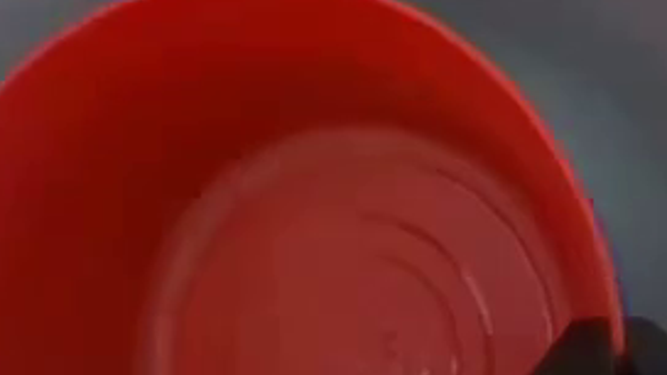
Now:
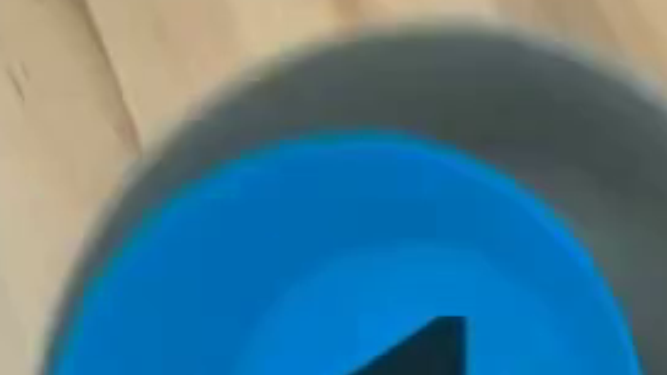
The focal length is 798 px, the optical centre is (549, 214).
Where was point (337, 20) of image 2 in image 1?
out of view
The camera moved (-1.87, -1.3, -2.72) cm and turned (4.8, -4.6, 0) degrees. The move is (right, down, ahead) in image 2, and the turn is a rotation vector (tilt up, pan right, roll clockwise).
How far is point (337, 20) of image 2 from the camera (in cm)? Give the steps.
Match in image 1: out of view, so can't triangulate
Estimated depth ≈ 23.7 cm
